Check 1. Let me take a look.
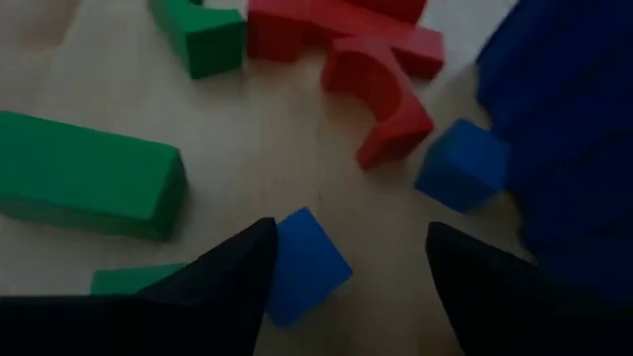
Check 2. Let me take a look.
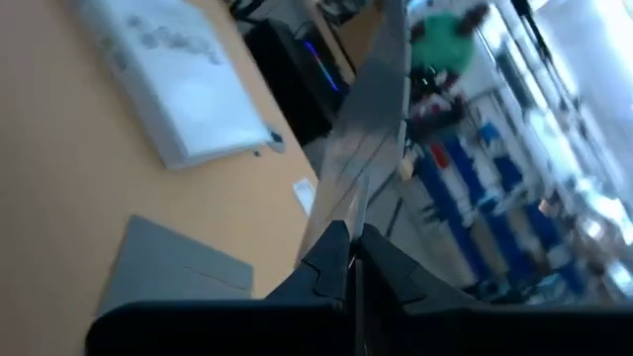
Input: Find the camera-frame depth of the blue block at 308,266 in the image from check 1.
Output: about 107 mm
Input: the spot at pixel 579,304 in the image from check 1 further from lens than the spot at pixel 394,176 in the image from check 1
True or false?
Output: false
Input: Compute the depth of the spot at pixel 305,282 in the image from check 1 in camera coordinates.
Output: about 105 mm
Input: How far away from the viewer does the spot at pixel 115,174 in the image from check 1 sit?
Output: about 109 mm
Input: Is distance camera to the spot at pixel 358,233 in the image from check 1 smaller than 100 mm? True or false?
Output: false
